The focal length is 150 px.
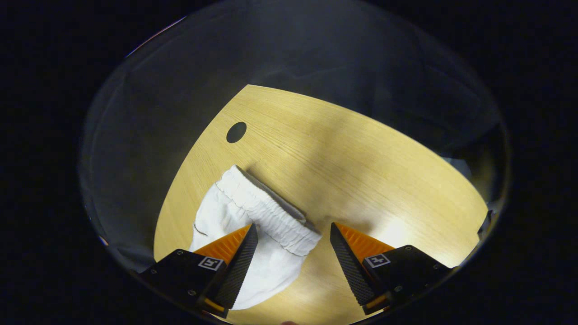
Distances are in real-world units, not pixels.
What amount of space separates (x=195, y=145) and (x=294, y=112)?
0.308 m

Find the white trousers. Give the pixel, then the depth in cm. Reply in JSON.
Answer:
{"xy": [266, 266], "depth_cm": 14.1}

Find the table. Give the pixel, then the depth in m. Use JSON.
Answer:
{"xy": [361, 167], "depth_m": 0.184}

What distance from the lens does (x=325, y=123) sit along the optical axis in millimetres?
232

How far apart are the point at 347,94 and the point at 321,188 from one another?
1.392 feet

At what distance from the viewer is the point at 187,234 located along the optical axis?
0.830 ft

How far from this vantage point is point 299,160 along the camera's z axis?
0.222m

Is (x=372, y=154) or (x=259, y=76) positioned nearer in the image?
(x=372, y=154)

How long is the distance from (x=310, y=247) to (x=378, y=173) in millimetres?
142

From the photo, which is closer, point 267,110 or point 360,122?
point 360,122

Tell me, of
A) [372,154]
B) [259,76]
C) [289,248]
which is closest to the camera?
[289,248]

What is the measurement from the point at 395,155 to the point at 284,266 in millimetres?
229

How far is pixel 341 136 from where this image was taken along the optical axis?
0.698 ft

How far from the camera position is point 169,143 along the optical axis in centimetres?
28.6

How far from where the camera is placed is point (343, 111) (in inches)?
9.02

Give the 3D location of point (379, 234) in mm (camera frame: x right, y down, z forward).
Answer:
(116, 101, 141)

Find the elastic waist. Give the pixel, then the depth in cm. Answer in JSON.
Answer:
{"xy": [266, 210], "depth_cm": 16.5}

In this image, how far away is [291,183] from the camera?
0.700ft

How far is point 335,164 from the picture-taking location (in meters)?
0.199

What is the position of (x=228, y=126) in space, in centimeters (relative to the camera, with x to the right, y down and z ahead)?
(-15.4, -11.2, 32.6)
